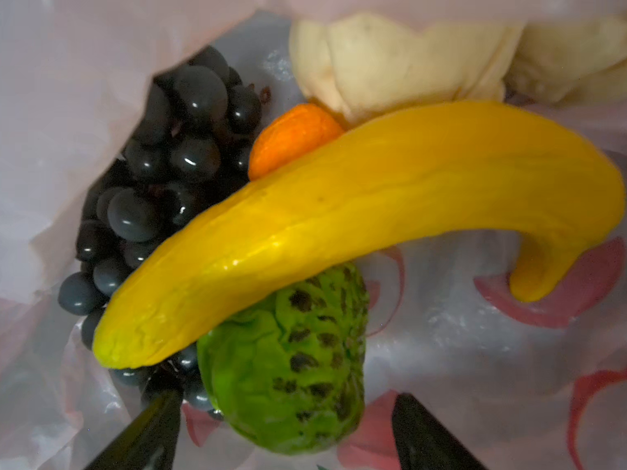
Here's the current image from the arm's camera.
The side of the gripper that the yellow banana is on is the right.
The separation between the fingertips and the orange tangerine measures 3 inches.
